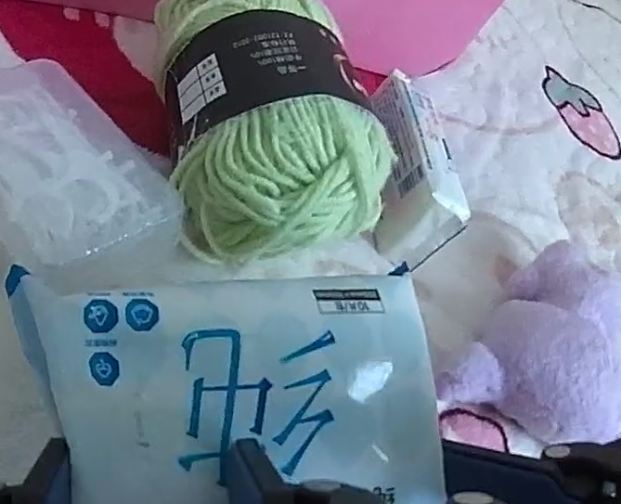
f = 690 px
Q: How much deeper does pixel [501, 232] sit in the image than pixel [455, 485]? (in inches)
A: Approximately 6.6 inches.
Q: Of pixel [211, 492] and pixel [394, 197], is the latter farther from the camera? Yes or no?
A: Yes.
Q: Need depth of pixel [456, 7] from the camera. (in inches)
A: Maybe 13.2 inches.
